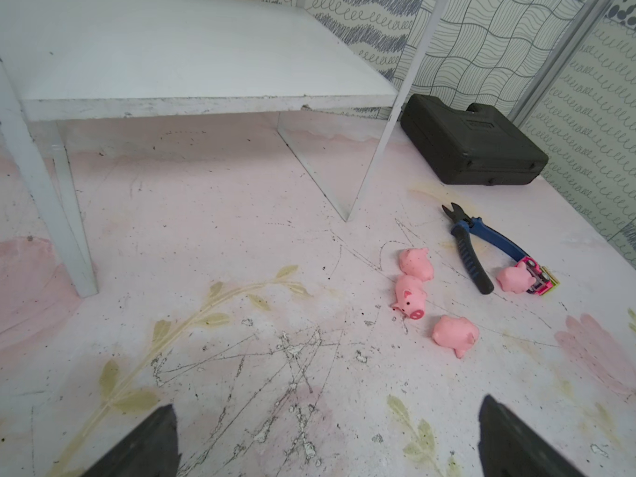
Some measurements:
**Question:** Fingertips: closer than 100 centimetres to the pink car seen at (540,279)?
Options: No | Yes
**Answer:** Yes

